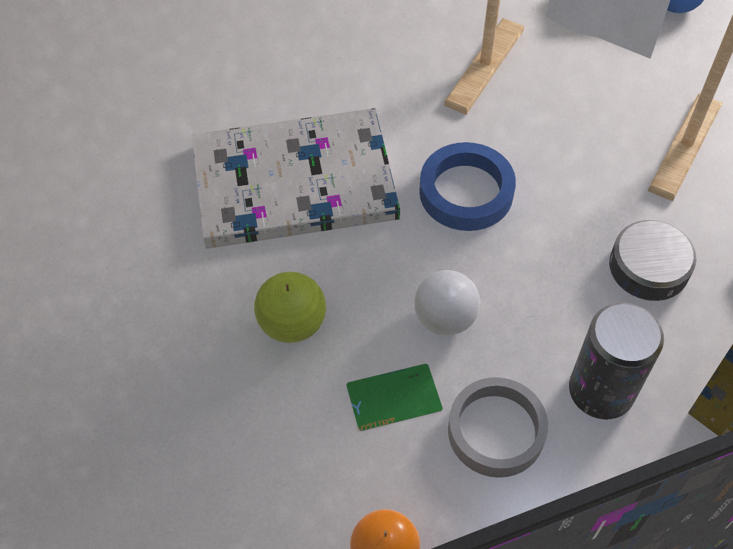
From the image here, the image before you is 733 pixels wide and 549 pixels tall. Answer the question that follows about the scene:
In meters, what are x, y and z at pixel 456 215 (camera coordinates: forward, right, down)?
(1.081, 0.097, -0.064)

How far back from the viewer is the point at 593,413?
38.21 inches

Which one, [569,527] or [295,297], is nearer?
[569,527]

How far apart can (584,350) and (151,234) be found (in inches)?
19.18

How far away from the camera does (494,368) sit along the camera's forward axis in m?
1.01

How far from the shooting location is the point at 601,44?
124.8cm

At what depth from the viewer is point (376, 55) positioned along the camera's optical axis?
124.0 cm

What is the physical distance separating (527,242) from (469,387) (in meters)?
0.20

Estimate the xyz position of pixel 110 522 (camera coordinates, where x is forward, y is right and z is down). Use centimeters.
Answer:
(92.8, -23.8, 23.1)

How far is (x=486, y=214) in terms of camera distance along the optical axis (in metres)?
1.08

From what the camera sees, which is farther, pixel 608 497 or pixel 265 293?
pixel 265 293

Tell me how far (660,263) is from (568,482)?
25.3 cm

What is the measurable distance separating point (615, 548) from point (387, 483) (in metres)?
0.38

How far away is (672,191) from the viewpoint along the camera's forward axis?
3.647 ft

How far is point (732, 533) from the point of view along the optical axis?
0.70 metres

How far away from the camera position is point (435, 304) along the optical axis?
3.221ft

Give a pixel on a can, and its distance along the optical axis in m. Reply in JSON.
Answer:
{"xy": [615, 359], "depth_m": 0.880}

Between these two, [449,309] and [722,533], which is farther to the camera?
[449,309]
